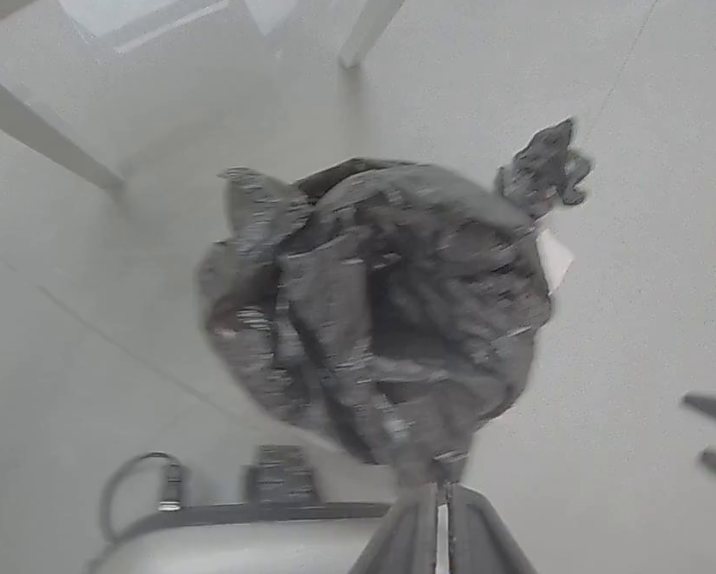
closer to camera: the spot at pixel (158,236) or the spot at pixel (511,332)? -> The spot at pixel (511,332) sits closer.
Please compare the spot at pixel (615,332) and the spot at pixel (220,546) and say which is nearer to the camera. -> The spot at pixel (220,546) is the nearer one.
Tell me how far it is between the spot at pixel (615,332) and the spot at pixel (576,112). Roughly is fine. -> About 0.39 metres.
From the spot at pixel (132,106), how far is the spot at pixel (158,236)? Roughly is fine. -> About 0.16 metres.
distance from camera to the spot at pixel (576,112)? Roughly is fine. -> It's roughly 0.65 metres from the lens.
